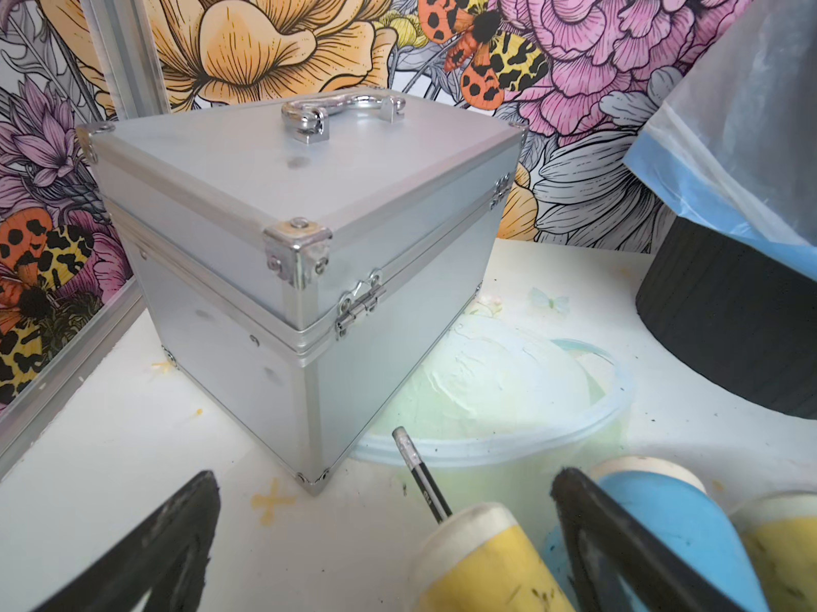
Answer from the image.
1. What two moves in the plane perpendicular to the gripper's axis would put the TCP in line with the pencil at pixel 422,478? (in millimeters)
13 mm right, 47 mm down.
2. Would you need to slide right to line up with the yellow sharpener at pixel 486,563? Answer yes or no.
Yes.
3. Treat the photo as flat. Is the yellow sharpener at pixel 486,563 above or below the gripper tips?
Below.
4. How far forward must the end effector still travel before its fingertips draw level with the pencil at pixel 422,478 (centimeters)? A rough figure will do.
4 cm.
